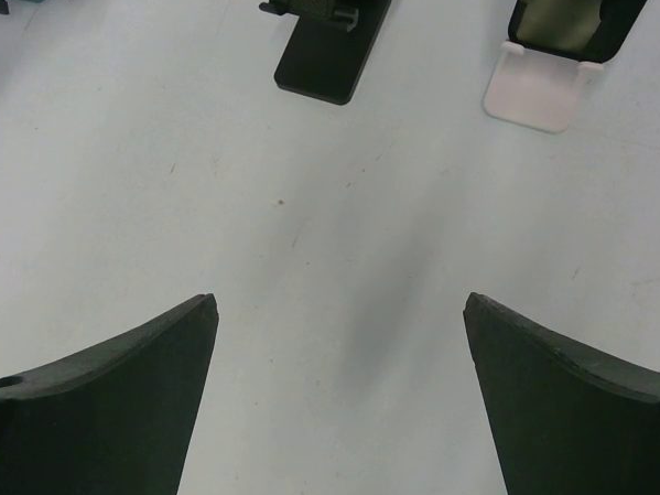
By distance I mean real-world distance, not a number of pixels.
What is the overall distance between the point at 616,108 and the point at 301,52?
0.834 ft

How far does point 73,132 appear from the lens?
40.5 cm

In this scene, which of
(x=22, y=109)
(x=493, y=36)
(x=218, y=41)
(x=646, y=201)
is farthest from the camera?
(x=22, y=109)

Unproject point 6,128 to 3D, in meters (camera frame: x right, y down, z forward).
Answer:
(-0.311, -0.114, 0.421)

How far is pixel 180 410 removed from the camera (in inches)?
4.60

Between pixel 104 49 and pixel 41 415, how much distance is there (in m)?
0.448

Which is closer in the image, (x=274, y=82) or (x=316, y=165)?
(x=316, y=165)

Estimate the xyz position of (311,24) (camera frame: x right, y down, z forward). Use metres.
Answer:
(-0.016, -0.192, 0.373)

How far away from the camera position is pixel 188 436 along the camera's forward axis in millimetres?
124

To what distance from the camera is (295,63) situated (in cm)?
36.9

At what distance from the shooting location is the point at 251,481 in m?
0.314

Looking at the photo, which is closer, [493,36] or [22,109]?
[493,36]

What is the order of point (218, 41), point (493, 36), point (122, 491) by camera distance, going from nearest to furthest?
point (122, 491) → point (493, 36) → point (218, 41)

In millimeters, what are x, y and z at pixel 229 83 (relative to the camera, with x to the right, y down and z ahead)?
(-88, -145, 385)

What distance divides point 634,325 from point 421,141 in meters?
0.202

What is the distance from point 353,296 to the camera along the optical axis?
0.327m

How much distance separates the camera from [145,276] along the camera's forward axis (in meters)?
0.362

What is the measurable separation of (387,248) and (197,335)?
0.216m

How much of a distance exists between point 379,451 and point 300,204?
0.639 feet

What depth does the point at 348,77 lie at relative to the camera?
14.06 inches

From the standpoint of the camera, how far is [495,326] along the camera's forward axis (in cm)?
11.8

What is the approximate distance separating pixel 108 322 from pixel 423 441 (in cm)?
26.8
